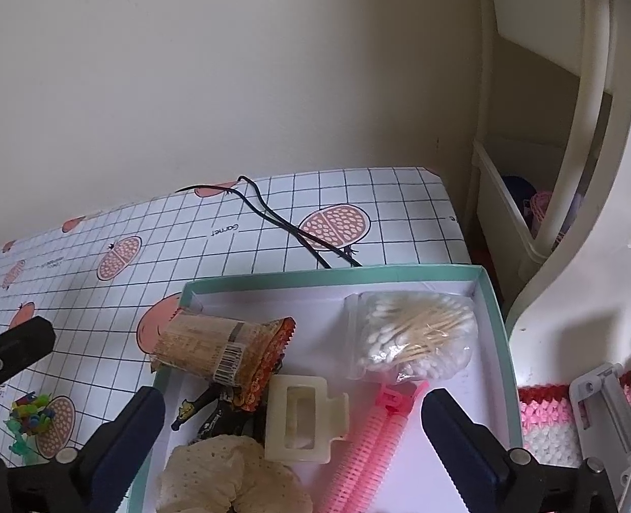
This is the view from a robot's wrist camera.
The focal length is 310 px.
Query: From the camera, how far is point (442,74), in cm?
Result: About 32.2 cm.
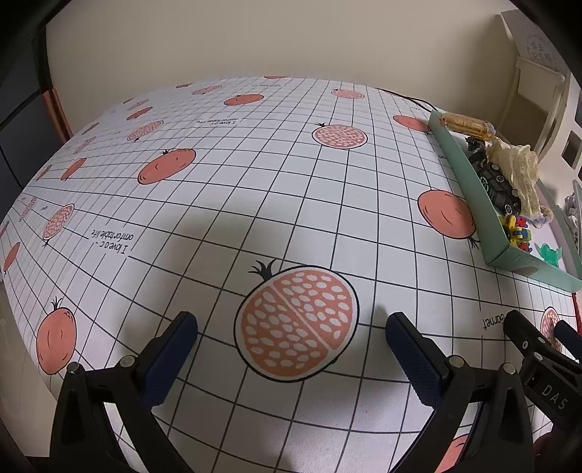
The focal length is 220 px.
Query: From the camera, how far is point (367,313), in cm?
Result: About 11.8 cm.
